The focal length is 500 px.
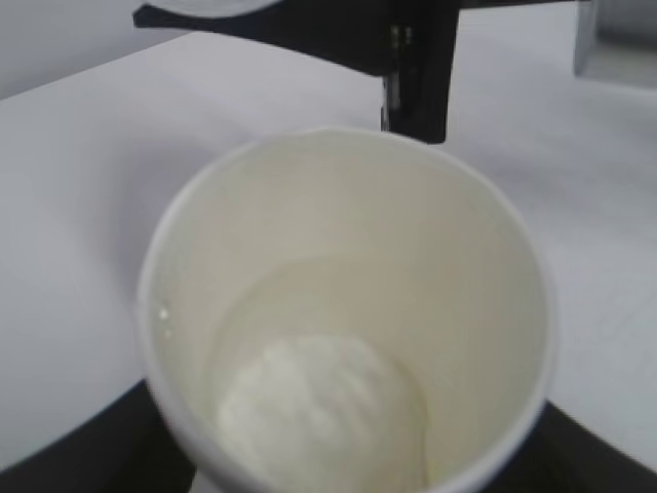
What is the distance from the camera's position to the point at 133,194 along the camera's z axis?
29.0 centimetres

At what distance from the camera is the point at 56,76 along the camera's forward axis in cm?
37.6

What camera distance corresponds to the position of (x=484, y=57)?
416 millimetres

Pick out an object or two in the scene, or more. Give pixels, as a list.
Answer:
- cup (349, 205)

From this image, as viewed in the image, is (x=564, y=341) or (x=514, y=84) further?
(x=514, y=84)

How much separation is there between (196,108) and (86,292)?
0.161 meters

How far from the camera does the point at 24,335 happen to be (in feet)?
0.735

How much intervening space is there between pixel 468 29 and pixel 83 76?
320 mm

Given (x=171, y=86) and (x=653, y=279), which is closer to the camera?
(x=653, y=279)

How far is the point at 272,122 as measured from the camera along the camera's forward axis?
340 millimetres

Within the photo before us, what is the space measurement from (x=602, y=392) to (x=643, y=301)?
0.061 metres

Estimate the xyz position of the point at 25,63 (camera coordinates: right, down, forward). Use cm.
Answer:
(-21.1, -11.6, 35.5)

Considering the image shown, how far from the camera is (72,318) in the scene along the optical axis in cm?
23.0

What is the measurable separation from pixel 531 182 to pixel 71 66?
0.335m

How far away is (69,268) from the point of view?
0.251 metres

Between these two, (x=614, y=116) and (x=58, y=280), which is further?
(x=614, y=116)

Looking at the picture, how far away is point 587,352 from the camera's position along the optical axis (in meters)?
0.226

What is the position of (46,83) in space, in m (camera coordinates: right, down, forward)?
(-0.207, -0.107, 0.374)
